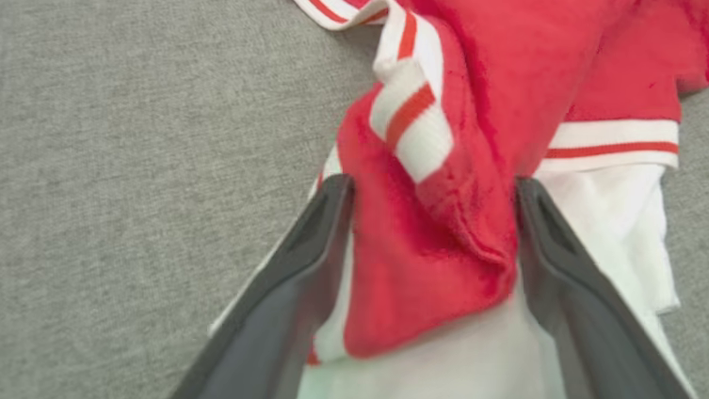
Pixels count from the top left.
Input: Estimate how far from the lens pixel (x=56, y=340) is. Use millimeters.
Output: 108 mm.
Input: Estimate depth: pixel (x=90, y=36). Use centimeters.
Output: 15.4 cm.
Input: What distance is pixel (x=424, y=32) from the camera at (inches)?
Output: 4.5 in.
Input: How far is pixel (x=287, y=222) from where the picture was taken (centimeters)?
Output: 12.3 cm.
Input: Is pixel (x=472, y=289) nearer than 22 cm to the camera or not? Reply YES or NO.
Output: YES.
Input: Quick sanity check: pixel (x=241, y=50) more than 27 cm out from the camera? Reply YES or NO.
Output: NO.
